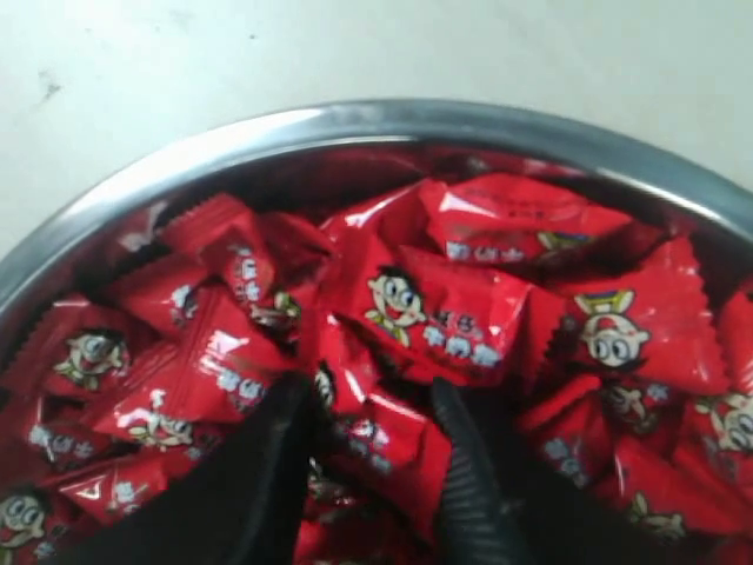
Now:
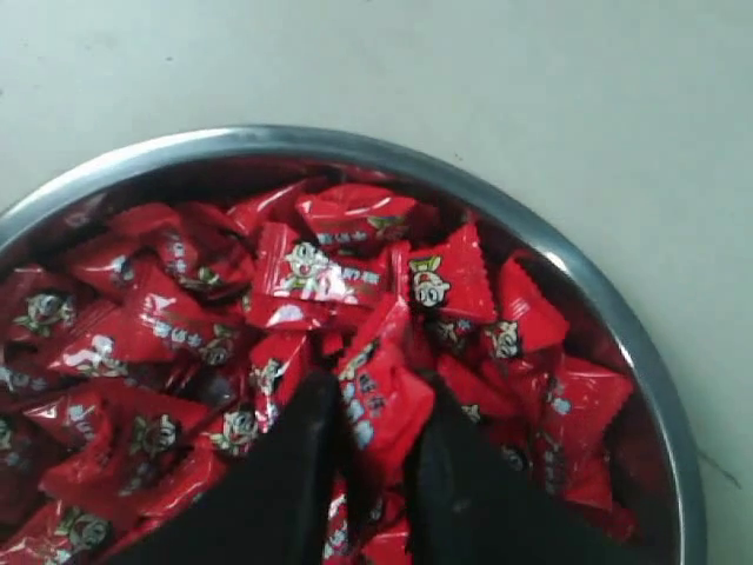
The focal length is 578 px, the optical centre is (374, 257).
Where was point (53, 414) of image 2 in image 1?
[96, 493]
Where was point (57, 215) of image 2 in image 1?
[106, 231]
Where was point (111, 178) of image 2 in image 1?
[172, 181]
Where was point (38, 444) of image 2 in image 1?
[76, 531]
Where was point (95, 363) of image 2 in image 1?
[152, 425]
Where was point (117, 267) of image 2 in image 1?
[178, 300]
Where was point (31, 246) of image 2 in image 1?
[74, 272]
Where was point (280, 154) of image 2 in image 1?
[395, 143]
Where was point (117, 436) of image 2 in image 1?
hidden
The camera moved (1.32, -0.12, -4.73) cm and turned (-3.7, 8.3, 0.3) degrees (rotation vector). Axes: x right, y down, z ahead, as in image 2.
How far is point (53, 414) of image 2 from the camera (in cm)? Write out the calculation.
Same point in image 1: (96, 493)
Lens distortion: small
With the camera's turn undone = (96, 493) rotated by (3.7, -8.3, -0.3) degrees = (-5, 470)
Disparity in x = -5 − 53 = -58 px
Pixels from centre = -5 − 374 = -379 px
Depth = (focal length × move right − pixels from centre × move ahead) ÷ disparity = (578 × 1.32 − (-379) × (-4.73)) ÷ (-58) = (762.96 − 1792.67) ÷ (-58) = -1029.71 ÷ (-58) = 17.8 cm
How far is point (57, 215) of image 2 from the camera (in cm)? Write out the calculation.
Same point in image 1: (106, 231)
Lens distortion: small
With the camera's turn undone = (106, 231) rotated by (3.7, -8.3, -0.3) degrees = (-6, 191)
Disparity in x = -6 − 57 = -63 px
Pixels from centre = -6 − 374 = -380 px
Depth = (focal length × move right − pixels from centre × move ahead) ÷ disparity = (578 × 1.32 − (-380) × (-4.73)) ÷ (-63) = (762.96 − 1797.4) ÷ (-63) = -1034.44 ÷ (-63) = 16.4 cm
